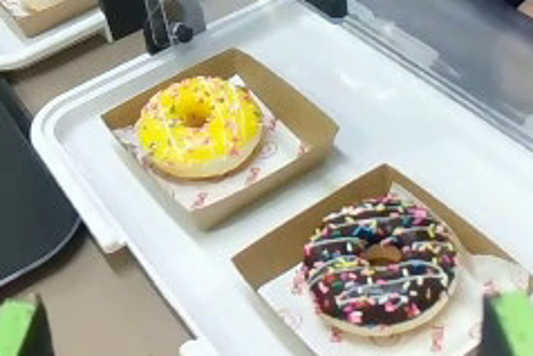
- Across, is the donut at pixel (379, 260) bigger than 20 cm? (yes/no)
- no
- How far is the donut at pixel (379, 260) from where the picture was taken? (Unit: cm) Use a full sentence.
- Seen from the camera, the donut at pixel (379, 260) lies at a depth of 46.0 cm.
